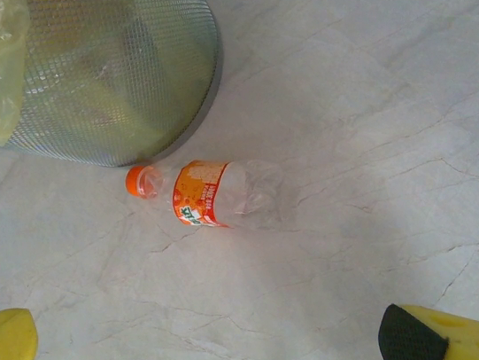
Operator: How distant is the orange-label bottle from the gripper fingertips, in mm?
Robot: approximately 194 mm
